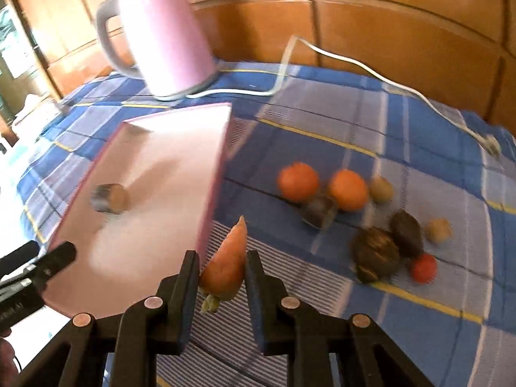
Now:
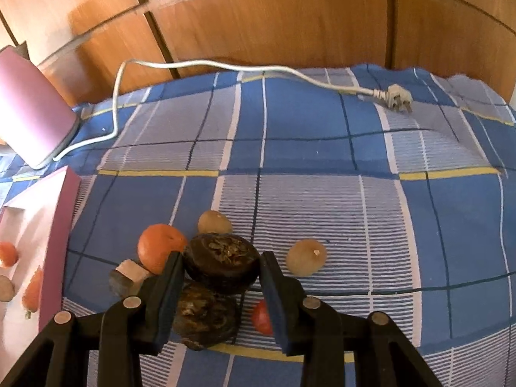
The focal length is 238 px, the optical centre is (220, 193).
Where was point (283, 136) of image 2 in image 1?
[420, 145]
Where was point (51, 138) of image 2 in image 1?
[192, 77]
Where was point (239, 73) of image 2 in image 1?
[383, 82]
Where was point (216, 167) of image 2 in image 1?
[373, 149]
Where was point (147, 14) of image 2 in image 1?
[311, 2]
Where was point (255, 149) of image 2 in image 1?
[400, 147]
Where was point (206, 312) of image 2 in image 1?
[388, 251]
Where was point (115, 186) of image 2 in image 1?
[280, 136]
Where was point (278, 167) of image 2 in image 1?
[418, 166]
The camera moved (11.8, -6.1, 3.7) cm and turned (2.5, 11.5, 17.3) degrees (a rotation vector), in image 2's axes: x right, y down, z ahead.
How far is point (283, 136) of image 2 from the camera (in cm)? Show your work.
Same point in image 1: (420, 145)
Lens distortion: too large to triangulate
Estimated depth ≈ 24.4 cm
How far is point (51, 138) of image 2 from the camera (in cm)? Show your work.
Same point in image 1: (192, 77)
Lens distortion: too large to triangulate
Estimated depth ≈ 34.3 cm
